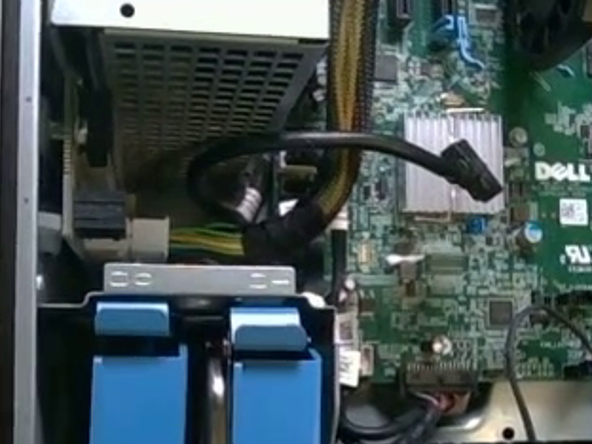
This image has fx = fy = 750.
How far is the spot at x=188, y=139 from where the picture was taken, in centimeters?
24.7 cm
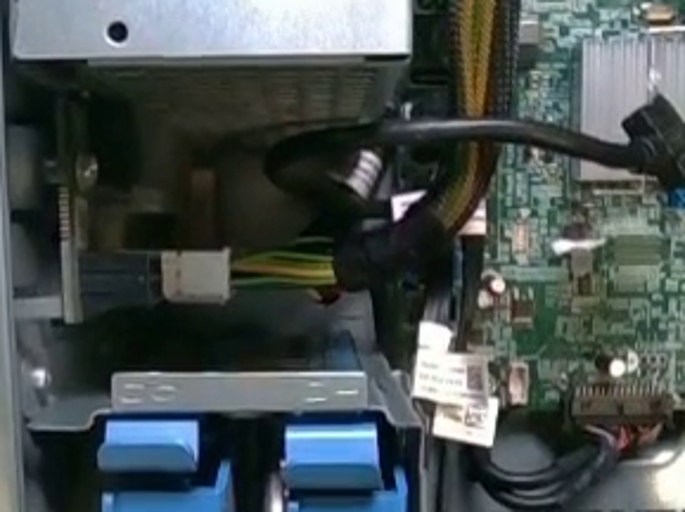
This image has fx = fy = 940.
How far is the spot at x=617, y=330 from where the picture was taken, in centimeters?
29.6 cm
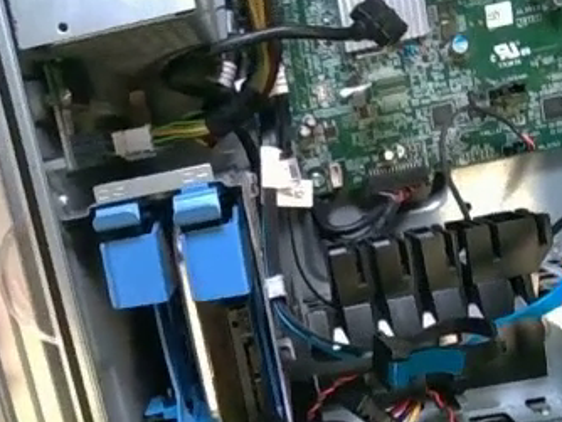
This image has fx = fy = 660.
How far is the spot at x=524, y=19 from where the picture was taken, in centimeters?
36.9 cm
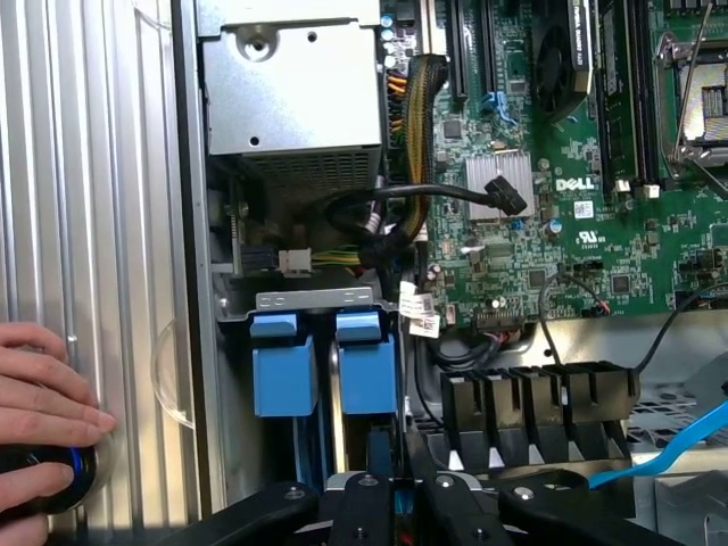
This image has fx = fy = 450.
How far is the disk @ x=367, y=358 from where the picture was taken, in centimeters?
16.6 cm
